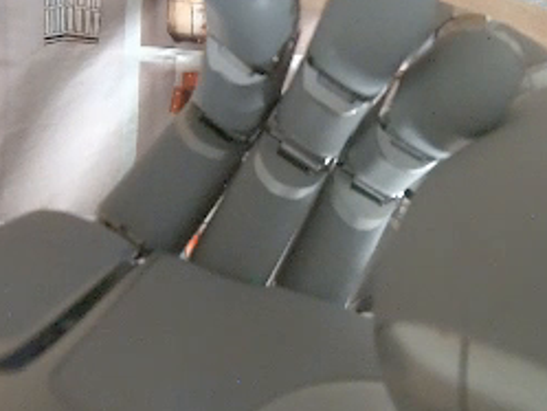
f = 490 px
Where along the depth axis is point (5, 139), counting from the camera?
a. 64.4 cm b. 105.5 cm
a.
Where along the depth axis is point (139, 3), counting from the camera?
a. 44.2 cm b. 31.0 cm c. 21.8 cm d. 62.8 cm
d.
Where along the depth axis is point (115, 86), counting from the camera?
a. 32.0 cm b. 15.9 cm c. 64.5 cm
c.
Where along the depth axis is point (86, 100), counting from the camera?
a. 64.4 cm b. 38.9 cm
a.
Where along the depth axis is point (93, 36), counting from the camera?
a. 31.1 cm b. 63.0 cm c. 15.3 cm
b.
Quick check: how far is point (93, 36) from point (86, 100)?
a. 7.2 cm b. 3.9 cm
a.
